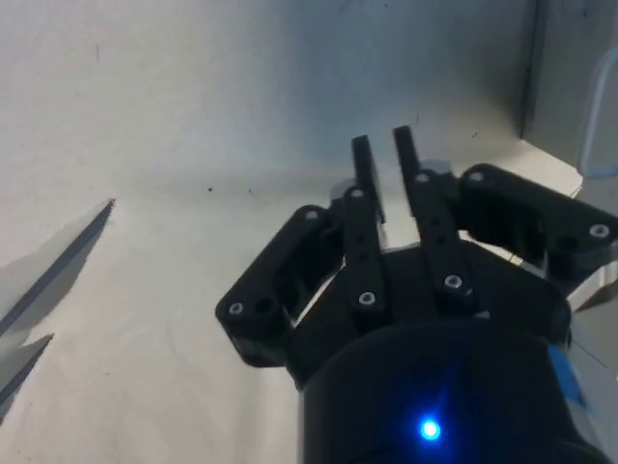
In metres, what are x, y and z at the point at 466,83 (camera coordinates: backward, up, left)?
(-0.517, 0.139, -0.136)

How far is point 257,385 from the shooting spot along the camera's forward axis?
589mm

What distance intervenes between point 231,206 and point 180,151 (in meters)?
0.065

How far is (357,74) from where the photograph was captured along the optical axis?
0.458 m

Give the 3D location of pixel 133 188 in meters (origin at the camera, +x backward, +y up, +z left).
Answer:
(-0.416, 0.038, 0.125)

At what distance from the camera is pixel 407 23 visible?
0.456 metres

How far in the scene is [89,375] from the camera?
0.483 meters

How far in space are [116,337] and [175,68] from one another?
22.2 cm

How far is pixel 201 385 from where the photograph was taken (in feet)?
1.811

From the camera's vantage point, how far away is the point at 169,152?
41.5 cm

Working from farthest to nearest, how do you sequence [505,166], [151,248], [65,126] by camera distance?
[505,166] → [151,248] → [65,126]

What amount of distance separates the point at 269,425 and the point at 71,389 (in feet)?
0.747

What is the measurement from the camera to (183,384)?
54.0 centimetres

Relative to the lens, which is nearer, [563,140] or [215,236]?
[215,236]

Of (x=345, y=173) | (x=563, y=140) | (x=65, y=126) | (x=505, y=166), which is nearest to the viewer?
(x=65, y=126)

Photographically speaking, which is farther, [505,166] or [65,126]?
[505,166]

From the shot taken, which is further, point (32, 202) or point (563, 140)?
point (563, 140)

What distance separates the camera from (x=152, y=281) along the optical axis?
0.464 m

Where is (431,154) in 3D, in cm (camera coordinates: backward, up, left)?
(-54.0, 8.1, -11.0)

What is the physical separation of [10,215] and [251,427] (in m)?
0.343

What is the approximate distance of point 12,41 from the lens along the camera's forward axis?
33.4 centimetres

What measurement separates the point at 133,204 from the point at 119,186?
1.8 centimetres
